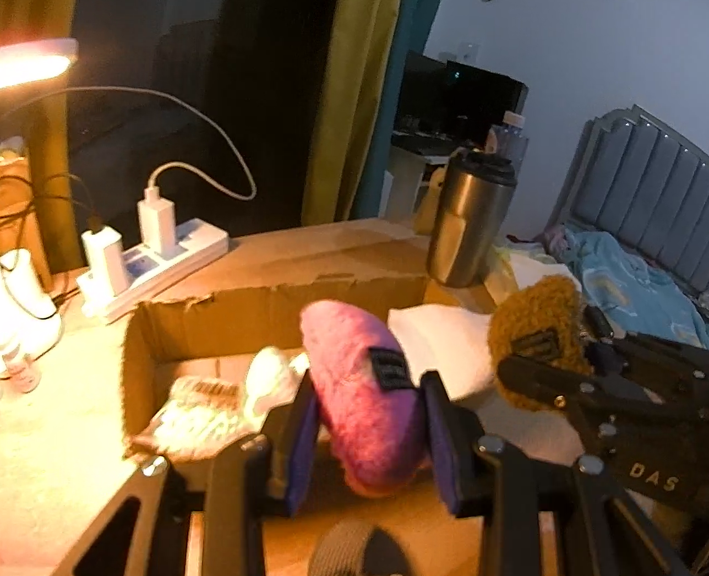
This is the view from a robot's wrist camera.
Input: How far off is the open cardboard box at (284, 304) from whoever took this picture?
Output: approx. 26.7 cm
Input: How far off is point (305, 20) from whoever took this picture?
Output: approx. 70.9 cm
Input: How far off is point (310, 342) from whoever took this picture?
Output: approx. 11.4 cm
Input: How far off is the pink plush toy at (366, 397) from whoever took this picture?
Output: approx. 9.4 cm
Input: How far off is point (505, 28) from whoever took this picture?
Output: approx. 139.3 cm
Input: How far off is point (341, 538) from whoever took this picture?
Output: approx. 15.5 cm
